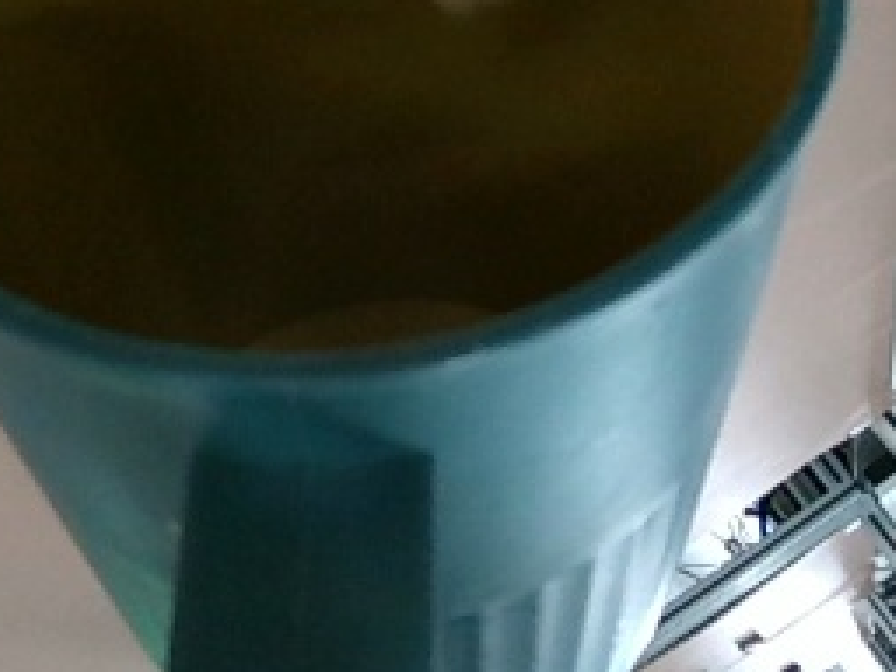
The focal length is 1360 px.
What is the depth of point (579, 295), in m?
0.095
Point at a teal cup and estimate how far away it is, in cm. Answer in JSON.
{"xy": [348, 292], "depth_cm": 19.2}
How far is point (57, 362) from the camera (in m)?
0.098
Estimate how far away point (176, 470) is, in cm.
10.5
